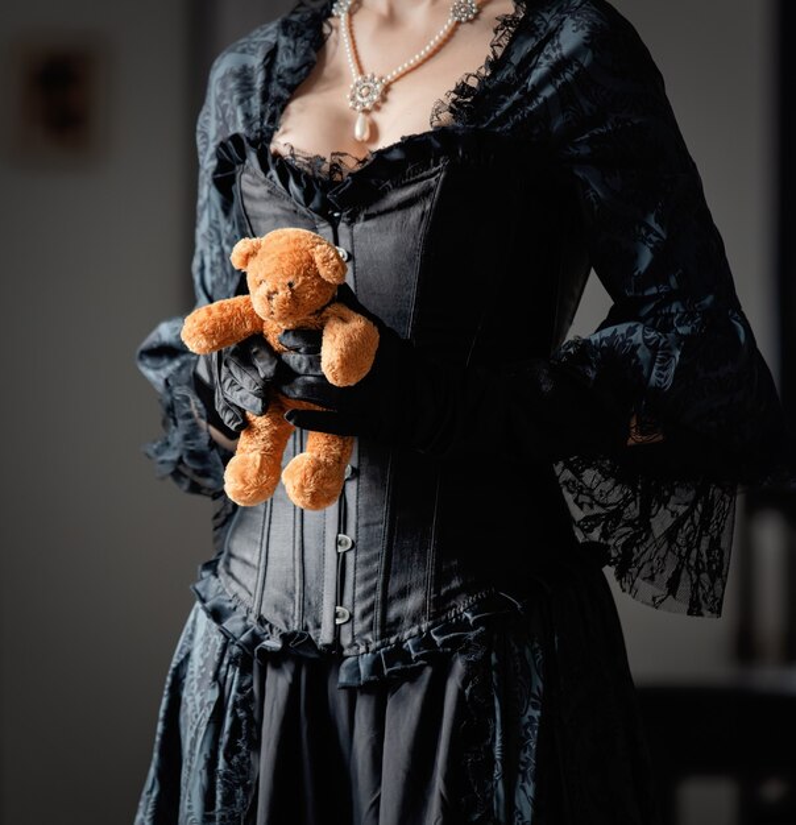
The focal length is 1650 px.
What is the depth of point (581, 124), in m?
1.268
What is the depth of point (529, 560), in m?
1.262
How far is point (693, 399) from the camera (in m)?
1.231
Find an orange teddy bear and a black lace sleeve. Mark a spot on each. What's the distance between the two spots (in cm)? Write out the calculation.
Orange teddy bear: at (268, 312), depth ≈ 113.8 cm
Black lace sleeve: at (207, 269), depth ≈ 146.5 cm
Offset across the image ≈ 9.9 cm
Depth offset = 146.5 - 113.8 = 32.7 cm
Straight-line distance = sqrt(offset across the image^2 + depth offset^2) = sqrt(9.9^2 + 32.7^2) = 34.2 cm
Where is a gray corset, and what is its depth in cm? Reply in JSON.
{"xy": [455, 309], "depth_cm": 127.3}
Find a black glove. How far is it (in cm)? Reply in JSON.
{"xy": [451, 401], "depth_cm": 120.5}
